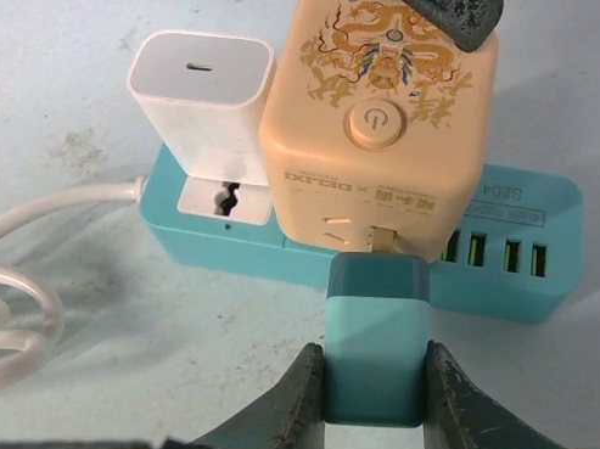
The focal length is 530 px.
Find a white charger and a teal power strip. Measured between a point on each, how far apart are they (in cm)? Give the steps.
White charger: pixel (200, 78), depth: about 15.3 cm
Teal power strip: pixel (508, 268), depth: about 18.3 cm
Gap across the image: about 11.2 cm
Depth gap = 18.3 - 15.3 = 3.0 cm
Straight-line distance = sqrt(gap across the image^2 + depth gap^2) = sqrt(11.2^2 + 3.0^2) = 11.6 cm
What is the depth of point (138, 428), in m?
0.187
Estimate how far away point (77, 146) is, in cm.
23.0
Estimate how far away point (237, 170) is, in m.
0.181
